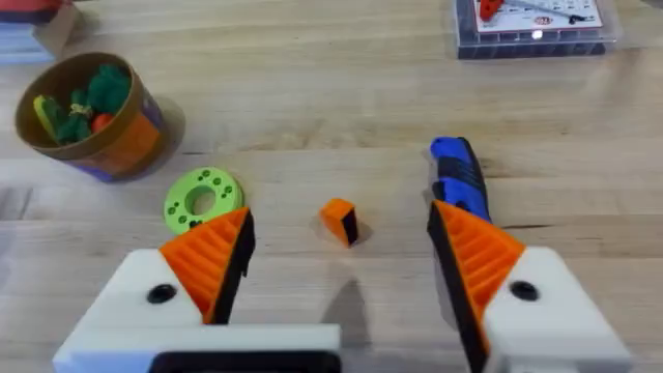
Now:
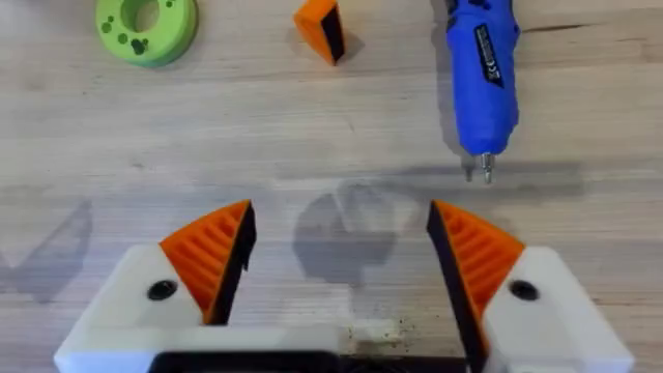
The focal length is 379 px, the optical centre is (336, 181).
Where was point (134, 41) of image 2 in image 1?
[191, 222]
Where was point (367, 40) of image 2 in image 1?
[375, 229]
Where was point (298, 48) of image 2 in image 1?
[320, 232]
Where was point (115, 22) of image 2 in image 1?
[179, 207]
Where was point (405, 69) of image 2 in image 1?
[407, 253]
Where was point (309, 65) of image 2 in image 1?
[328, 246]
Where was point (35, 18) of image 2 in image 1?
[116, 200]
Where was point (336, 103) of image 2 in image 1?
[349, 278]
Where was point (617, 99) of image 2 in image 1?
[588, 287]
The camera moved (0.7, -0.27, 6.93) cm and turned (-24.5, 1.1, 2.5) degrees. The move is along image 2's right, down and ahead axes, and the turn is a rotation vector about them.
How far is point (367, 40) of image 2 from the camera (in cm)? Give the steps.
In image 1: (375, 229)
Lens distortion: small
Corrected for the turn = (375, 229) rotated by (24.5, -1.1, -2.5) degrees = (367, 61)
Parallax in y = 61 - 40 = 21 px
Pixels from centre = 61 - 181 = -120 px
Depth = (focal length * move down - pixels from centre * move ahead) / parallax = (379 * (-0.27) - (-120) * 6.93) / 21 = (-102.33 - (-831.6)) / 21 = 729.27 / 21 = 34.7 cm
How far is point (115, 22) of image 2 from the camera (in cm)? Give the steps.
In image 1: (179, 207)
Lens distortion: small
Corrected for the turn = (179, 207) rotated by (24.5, -1.1, -2.5) degrees = (158, 46)
Parallax in x = 158 - 115 = 43 px
Pixels from centre = 158 - 336 = -178 px
Depth = (focal length * move right - pixels from centre * move ahead) / parallax = (379 * 0.7 - (-178) * 6.93) / 43 = (265.3 - (-1233.54)) / 43 = 1498.84 / 43 = 34.9 cm
